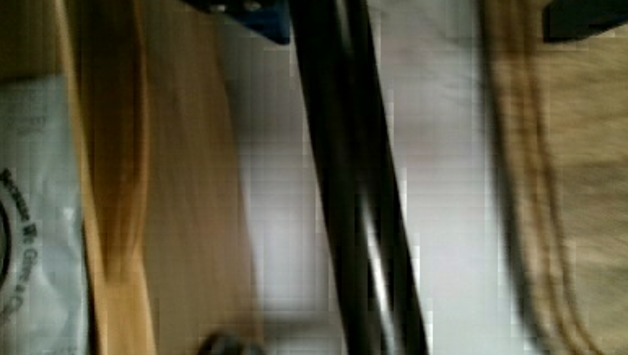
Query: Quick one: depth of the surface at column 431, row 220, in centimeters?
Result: approximately 21.4cm
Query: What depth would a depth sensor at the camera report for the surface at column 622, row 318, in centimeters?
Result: approximately 18.9cm
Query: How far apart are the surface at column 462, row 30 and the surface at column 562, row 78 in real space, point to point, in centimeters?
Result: approximately 4.5cm
